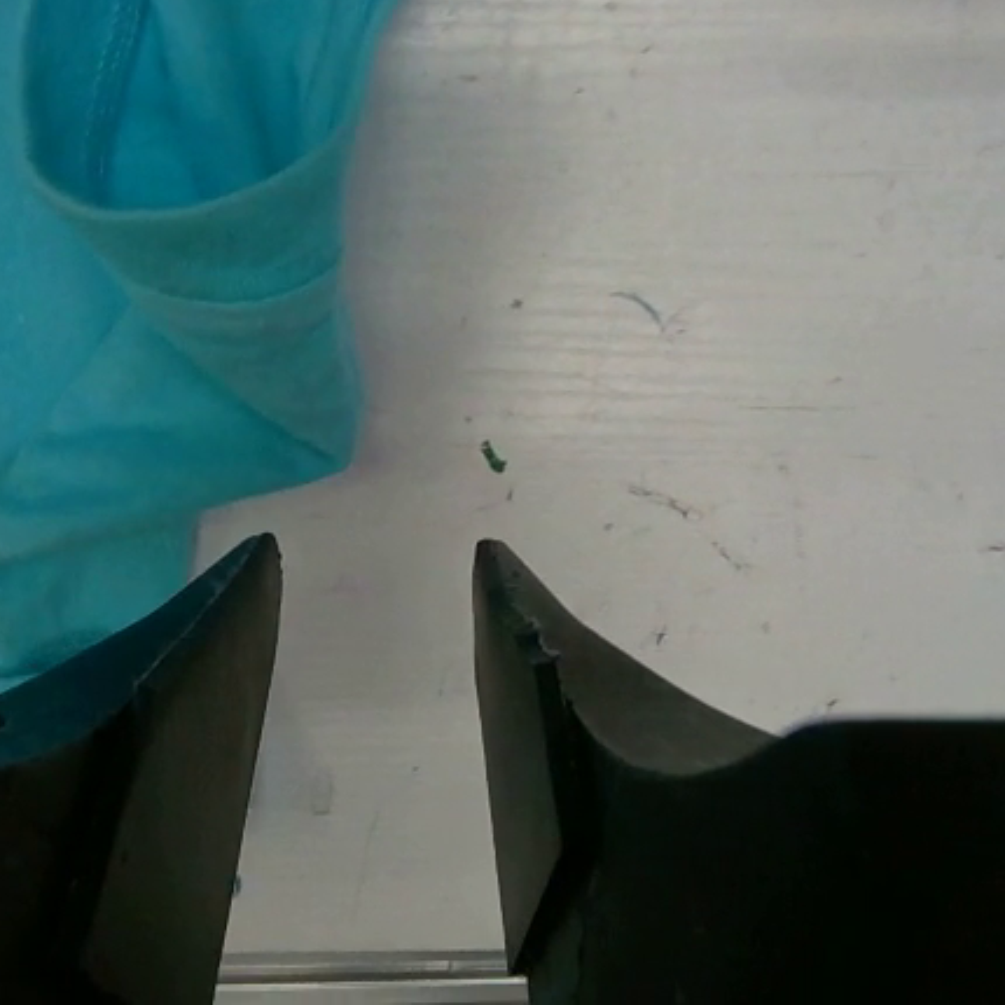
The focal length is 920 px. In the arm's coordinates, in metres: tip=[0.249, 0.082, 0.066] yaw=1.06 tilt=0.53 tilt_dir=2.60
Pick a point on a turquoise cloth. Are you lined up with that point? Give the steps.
Turquoise cloth: pixel (3, 305)
Spot straight below the gripper: (380, 446)
Gap right in the image ≈ -0.076 m
Gap up in the image ≈ 0.032 m
Image right, in the arm's axes = (cos(yaw), sin(yaw)) = (cos(1.06), sin(1.06)) = (0.489, 0.872)
Image up, in the arm's axes = (-sin(yaw), cos(yaw)) = (-0.872, 0.489)
Move = gap right × image right + gap up × image up = -0.076 × (0.489, 0.872) + 0.032 × (-0.872, 0.489) = (-0.065, -0.051) m
Goal = tip + move = (0.249, 0.082) + (-0.065, -0.051) = (0.184, 0.031) m
Distance to move = √((-0.065)² + (-0.051)²) = 0.083 m
Lined up (within 0.02 m)? 0.083 ≥ 0.02, so no
